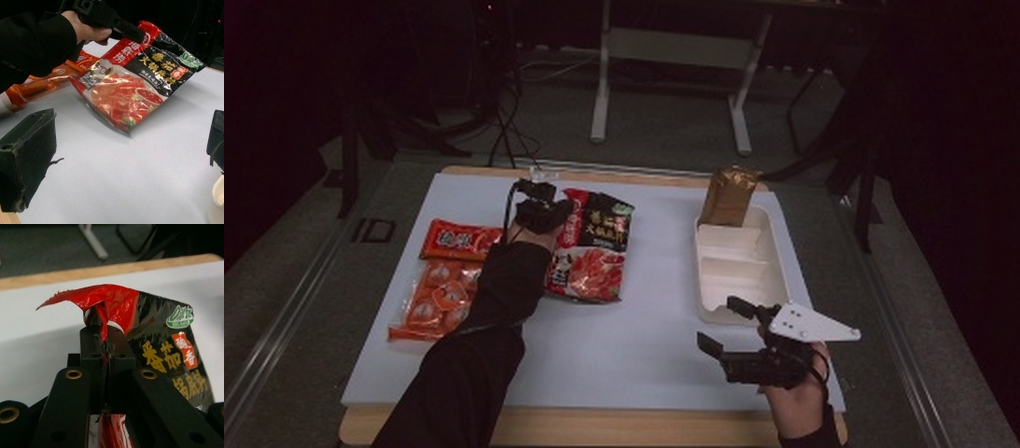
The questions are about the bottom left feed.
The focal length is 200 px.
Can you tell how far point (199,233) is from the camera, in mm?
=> About 1262 millimeters.
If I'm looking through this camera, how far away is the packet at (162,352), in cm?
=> About 15.0 centimeters.
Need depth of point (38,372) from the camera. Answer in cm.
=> About 19.8 centimeters.
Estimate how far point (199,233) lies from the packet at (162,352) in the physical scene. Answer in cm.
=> About 134.8 centimeters.
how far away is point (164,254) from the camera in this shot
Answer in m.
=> About 1.457 meters.
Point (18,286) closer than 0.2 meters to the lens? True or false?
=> False.
